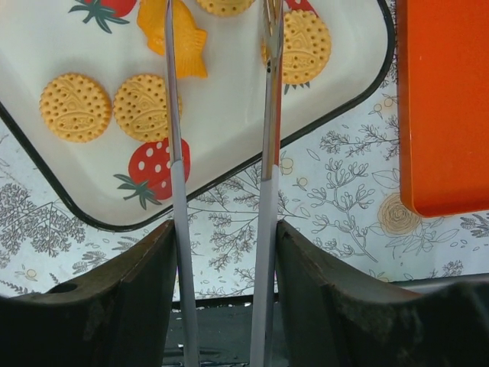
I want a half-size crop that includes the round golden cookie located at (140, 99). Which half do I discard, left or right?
Right.
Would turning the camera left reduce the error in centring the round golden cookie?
Yes.
